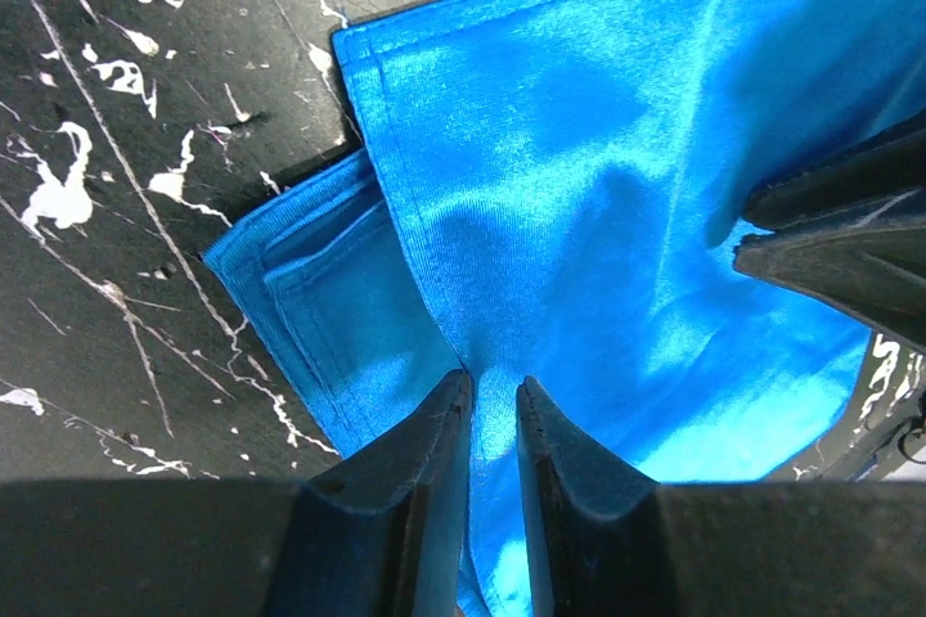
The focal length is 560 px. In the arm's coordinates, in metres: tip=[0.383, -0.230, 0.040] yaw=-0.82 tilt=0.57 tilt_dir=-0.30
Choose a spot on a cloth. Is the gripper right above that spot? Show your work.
Cloth: at (579, 125)
Where the gripper would land: (461, 344)
Offset right in the image ≈ 0.038 m
Offset up in the image ≈ 0.057 m
Image right, in the arm's axes = (cos(yaw), sin(yaw)) = (cos(-0.82), sin(-0.82)) = (0.682, -0.731)
Image up, in the arm's axes = (-sin(yaw), cos(yaw)) = (0.731, 0.682)
Move = offset right × image right + offset up × image up = 0.038 × (0.682, -0.731) + 0.057 × (0.731, 0.682) = (0.068, 0.011) m
Goal = tip + move = (0.383, -0.230) + (0.068, 0.011) = (0.451, -0.219) m
Distance to move = √(0.068² + 0.011²) = 0.069 m
Lined up (within 0.02 m)? 0.069 ≥ 0.02, so no
